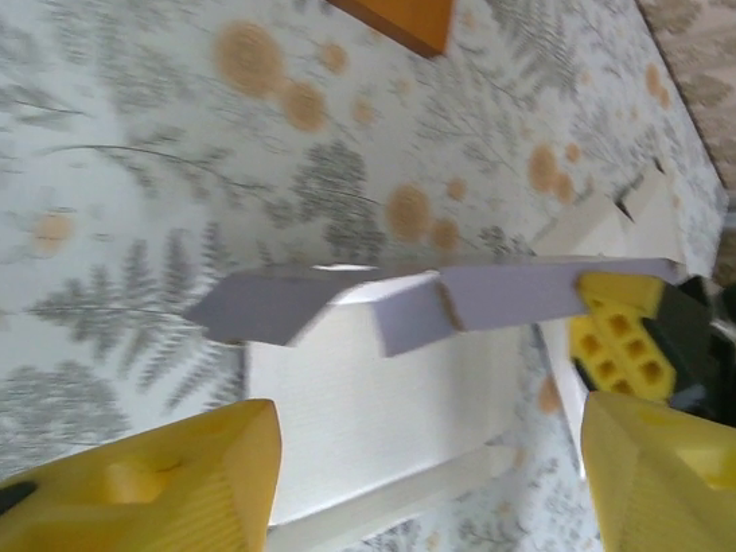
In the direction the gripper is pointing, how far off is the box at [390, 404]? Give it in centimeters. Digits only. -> 21.3
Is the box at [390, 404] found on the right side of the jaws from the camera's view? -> No.
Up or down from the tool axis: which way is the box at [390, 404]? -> down
